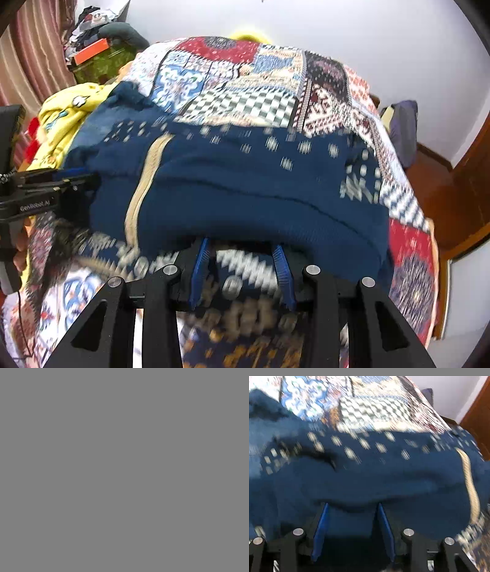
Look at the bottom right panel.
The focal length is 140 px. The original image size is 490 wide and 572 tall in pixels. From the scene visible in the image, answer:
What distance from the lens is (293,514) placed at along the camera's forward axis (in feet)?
0.364

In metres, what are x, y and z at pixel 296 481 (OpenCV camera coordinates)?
(-0.074, 0.008, 0.129)

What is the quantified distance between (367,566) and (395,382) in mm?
461

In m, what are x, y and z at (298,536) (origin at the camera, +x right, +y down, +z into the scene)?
(-0.039, 0.036, 0.065)

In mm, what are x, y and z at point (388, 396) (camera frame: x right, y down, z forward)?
(56, -206, 335)

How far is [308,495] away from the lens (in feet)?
0.401

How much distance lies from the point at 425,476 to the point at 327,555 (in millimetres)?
117

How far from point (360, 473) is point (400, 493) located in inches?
1.67

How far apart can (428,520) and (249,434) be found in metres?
0.294

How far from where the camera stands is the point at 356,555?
0.359 feet

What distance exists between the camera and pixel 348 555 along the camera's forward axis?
0.355 feet

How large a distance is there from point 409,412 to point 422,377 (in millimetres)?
1237

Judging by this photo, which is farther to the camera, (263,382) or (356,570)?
(263,382)

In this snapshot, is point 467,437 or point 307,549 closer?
point 307,549

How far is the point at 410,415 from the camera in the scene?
359 millimetres

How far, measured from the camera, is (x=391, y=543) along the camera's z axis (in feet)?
0.239

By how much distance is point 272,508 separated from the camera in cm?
11.1

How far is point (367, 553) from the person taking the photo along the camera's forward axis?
0.111 meters

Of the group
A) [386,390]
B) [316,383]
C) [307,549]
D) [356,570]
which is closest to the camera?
[307,549]

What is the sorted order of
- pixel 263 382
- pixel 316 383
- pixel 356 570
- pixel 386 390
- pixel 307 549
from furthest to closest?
1. pixel 386 390
2. pixel 316 383
3. pixel 263 382
4. pixel 356 570
5. pixel 307 549

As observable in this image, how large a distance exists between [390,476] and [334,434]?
8.7 centimetres

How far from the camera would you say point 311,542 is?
0.216 feet

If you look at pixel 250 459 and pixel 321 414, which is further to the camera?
pixel 321 414
